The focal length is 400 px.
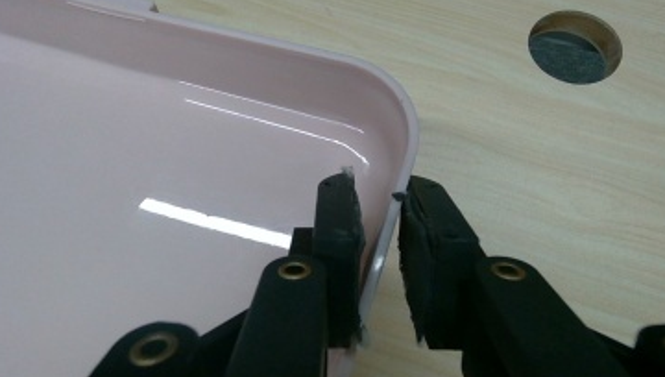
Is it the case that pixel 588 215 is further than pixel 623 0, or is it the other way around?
pixel 623 0

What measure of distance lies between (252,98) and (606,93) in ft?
0.605

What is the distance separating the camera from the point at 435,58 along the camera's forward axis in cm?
22.6

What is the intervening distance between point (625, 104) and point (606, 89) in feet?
0.039

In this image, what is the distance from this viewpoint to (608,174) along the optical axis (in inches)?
7.65

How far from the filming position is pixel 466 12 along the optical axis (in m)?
0.234

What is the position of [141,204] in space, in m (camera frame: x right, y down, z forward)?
(-0.082, 0.007, 0.173)

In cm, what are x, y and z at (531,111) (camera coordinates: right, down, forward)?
(10.5, -4.1, 20.9)

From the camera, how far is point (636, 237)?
0.603 feet

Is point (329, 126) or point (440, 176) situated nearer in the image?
point (329, 126)

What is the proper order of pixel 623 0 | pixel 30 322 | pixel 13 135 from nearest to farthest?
pixel 30 322, pixel 13 135, pixel 623 0

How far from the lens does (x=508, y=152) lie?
0.204m

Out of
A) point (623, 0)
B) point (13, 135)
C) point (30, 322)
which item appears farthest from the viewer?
point (623, 0)

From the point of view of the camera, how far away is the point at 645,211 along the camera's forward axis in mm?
187

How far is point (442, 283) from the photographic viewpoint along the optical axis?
7.5 centimetres

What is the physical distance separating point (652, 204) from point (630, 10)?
4.59 inches

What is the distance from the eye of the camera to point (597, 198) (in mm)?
191

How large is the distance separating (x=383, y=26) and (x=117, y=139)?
0.516 feet

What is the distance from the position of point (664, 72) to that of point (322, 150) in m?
0.192

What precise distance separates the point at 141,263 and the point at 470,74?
0.619 ft

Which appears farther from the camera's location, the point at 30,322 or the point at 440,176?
the point at 440,176

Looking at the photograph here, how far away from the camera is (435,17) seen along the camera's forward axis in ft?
0.771

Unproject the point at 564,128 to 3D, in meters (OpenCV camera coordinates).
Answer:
(0.120, -0.031, 0.204)
